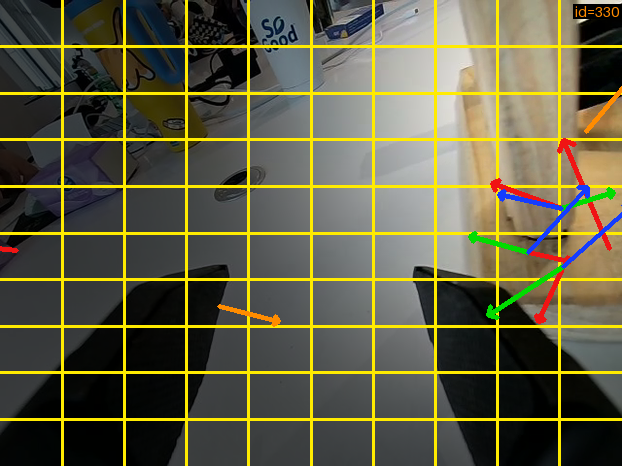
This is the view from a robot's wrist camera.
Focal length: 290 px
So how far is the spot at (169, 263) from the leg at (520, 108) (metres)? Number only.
0.249
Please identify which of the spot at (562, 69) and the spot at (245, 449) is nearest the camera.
spot at (562, 69)
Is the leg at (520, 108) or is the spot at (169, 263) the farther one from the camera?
spot at (169, 263)
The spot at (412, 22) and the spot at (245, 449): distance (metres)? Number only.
0.662
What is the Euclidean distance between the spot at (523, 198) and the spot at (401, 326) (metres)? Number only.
0.071
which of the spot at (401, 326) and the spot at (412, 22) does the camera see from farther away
spot at (412, 22)
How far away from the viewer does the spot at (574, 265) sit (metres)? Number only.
0.117
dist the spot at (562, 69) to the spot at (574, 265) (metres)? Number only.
0.074
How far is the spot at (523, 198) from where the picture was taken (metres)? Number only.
0.113
